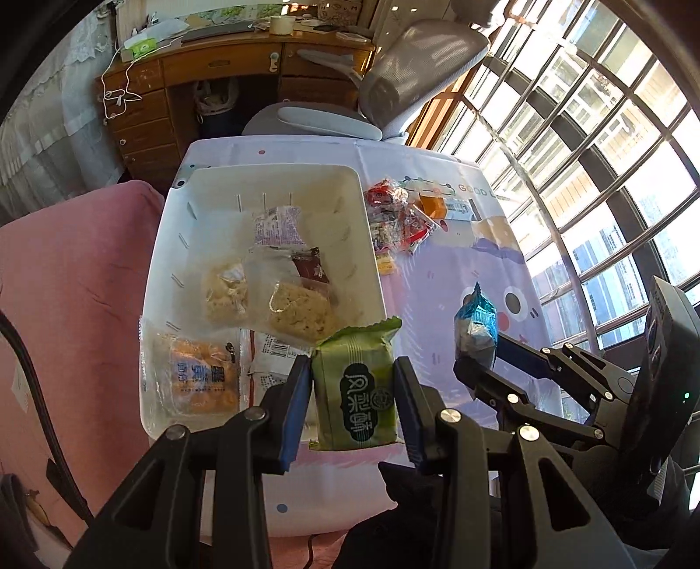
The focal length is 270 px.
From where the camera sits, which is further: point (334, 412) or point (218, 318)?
point (218, 318)

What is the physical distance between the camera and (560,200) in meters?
0.447

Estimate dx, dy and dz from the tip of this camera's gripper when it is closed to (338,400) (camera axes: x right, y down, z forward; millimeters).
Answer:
(-4, 9, -22)

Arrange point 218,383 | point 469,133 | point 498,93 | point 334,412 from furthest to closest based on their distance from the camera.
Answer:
point 469,133, point 498,93, point 218,383, point 334,412

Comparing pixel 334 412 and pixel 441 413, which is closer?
pixel 441 413

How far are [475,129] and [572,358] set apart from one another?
32.22 inches

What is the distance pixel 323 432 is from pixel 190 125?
157.9cm

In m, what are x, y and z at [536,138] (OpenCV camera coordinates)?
(0.468, -0.395, 0.461)

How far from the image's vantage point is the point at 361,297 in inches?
12.68

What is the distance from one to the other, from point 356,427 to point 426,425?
0.145 ft

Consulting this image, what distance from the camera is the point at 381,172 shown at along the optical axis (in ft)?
1.541

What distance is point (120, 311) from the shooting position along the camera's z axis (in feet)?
1.437

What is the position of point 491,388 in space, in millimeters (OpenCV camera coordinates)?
(86, 55, 140)

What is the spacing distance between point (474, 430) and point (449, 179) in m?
0.564

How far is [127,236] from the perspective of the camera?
472 mm

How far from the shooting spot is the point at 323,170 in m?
0.332

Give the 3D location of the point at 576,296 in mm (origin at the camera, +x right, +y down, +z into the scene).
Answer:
(490, -2, 426)

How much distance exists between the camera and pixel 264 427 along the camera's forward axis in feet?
0.239

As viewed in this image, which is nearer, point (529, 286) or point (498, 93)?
point (529, 286)

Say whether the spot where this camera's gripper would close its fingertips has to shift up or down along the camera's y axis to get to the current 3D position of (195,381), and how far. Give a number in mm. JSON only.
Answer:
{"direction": "down", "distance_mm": 46}

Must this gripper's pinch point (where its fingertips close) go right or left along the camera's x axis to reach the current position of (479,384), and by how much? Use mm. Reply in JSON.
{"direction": "right", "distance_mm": 81}

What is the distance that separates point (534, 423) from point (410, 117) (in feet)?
2.342

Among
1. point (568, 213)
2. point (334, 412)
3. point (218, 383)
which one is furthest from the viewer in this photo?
point (568, 213)

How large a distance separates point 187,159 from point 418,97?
516 millimetres

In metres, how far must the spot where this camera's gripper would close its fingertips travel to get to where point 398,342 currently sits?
0.229

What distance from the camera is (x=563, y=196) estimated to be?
43.6 centimetres

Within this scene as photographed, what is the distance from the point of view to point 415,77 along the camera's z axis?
54.7 centimetres
